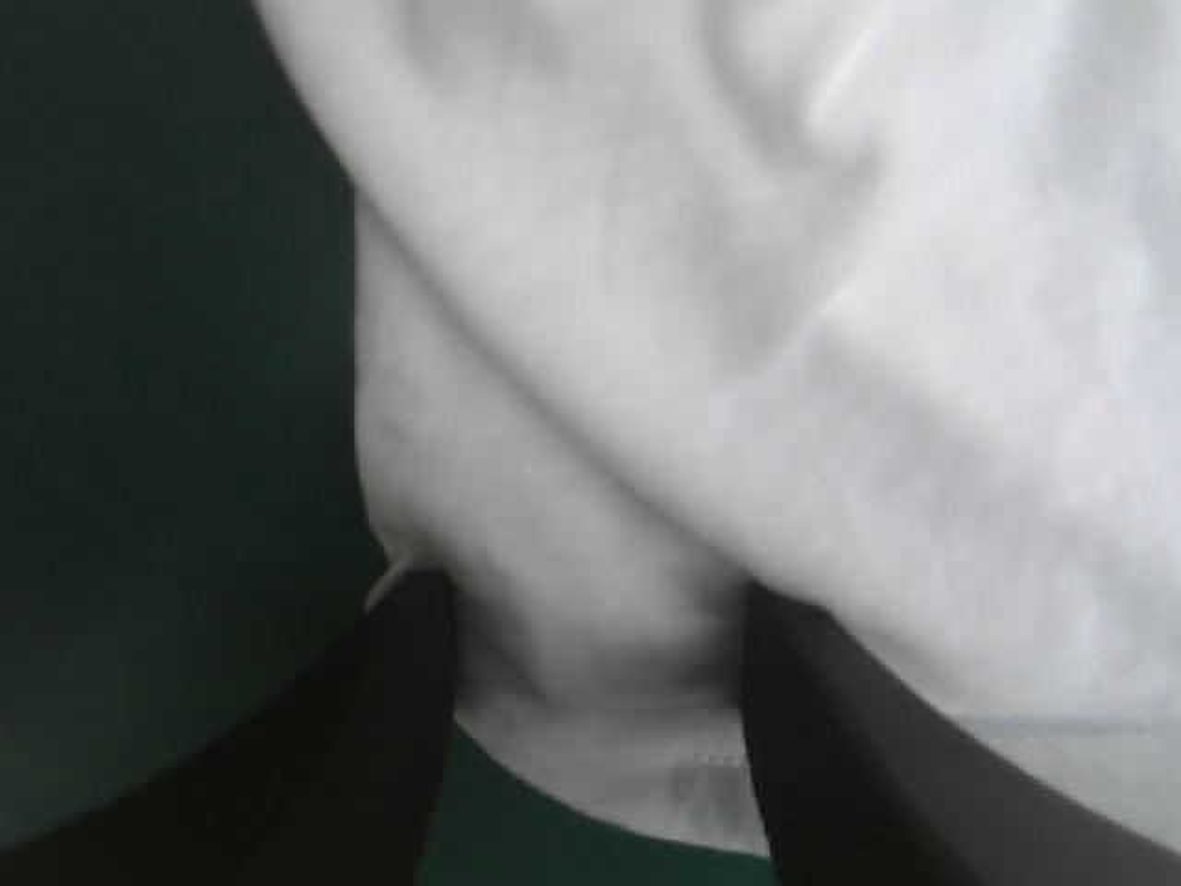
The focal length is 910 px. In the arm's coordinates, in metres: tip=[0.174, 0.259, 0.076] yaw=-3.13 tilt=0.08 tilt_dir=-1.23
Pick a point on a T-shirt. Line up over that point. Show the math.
T-shirt: at (609, 739)
Where the gripper would land: (598, 639)
Gap right in the image ≈ 0.002 m
Gap up in the image ≈ -0.014 m
Image right, in the arm's axes = (cos(yaw), sin(yaw)) = (cos(-3.13), sin(-3.13)) = (-1.000, -0.012)
Image up, in the arm's axes = (-sin(yaw), cos(yaw)) = (0.012, -1.000)
Move = gap right × image right + gap up × image up = 0.002 × (-1.000, -0.012) + (-0.014) × (0.012, -1.000) = (-0.002, 0.014) m
Goal = tip + move = (0.174, 0.259) + (-0.002, 0.014) = (0.172, 0.273) m
Distance to move = √((-0.002)² + 0.014²) = 0.014 m
Already lined up (within 0.02 m)? 0.014 < 0.02, so yes
